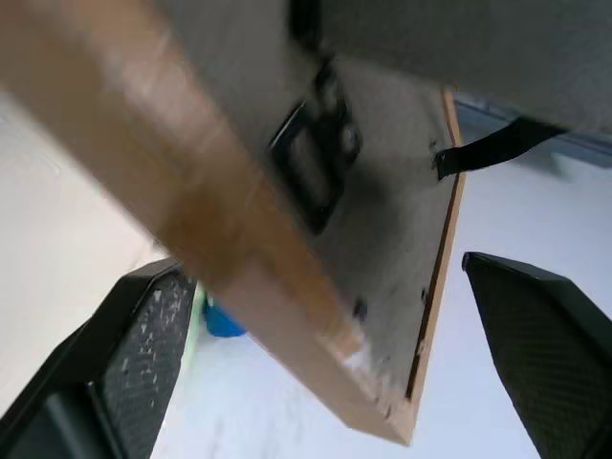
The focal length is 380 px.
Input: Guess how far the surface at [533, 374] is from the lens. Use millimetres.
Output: Its depth is about 74 mm.
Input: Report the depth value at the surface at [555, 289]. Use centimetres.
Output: It's about 7.3 cm away.
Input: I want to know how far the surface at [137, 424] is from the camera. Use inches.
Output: The surface at [137, 424] sits about 2.6 in away.
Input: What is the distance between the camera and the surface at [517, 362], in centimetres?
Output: The camera is 7.9 cm from the surface at [517, 362].
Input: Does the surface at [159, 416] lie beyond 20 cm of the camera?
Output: No
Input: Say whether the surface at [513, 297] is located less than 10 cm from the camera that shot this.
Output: Yes
